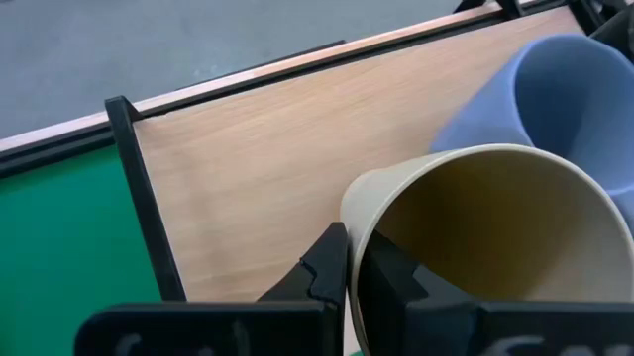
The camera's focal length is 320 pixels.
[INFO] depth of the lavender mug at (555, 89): 0.19 m
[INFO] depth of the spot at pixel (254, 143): 0.23 m
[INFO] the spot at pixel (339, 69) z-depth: 0.25 m
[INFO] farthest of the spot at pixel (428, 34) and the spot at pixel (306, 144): the spot at pixel (428, 34)
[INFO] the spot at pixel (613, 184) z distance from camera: 0.17 m
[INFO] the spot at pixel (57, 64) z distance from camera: 1.27 m
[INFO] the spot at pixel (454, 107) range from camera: 0.26 m
